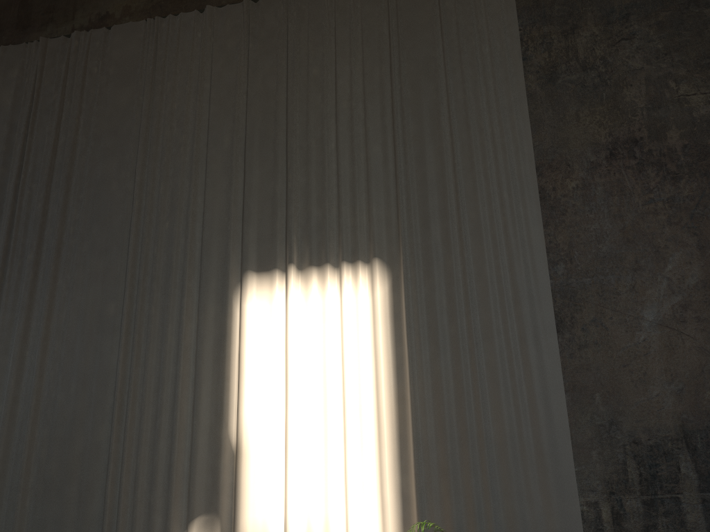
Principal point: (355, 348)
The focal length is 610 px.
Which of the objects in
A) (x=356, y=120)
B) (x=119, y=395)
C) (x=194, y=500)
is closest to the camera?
(x=194, y=500)

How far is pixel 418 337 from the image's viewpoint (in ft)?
22.4

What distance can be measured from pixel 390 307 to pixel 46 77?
6.44 meters

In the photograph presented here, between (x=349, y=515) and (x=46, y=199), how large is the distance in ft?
19.7

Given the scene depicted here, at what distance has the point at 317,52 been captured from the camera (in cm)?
821

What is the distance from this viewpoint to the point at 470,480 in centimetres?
625

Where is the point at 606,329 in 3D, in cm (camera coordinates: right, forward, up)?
(273, 661, 21)

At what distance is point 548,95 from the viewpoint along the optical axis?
7.54m

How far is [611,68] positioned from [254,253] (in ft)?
16.2

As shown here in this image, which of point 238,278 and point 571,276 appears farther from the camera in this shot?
point 238,278

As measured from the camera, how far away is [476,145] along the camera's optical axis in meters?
7.34

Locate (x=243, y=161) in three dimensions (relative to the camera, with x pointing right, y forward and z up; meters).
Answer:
(-1.46, 8.00, 2.46)

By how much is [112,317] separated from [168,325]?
0.80 meters

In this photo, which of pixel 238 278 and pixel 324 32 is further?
pixel 324 32

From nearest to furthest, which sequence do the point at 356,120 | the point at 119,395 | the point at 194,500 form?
the point at 194,500
the point at 119,395
the point at 356,120

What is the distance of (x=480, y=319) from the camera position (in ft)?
22.2

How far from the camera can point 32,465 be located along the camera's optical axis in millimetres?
7320

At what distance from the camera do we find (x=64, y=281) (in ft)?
26.1

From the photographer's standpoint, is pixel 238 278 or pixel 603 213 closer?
pixel 603 213

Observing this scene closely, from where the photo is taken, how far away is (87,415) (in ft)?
24.1

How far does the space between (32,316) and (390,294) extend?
471cm

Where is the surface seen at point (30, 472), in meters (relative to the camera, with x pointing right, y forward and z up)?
(-3.89, 7.29, -1.48)

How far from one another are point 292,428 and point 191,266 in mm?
2523
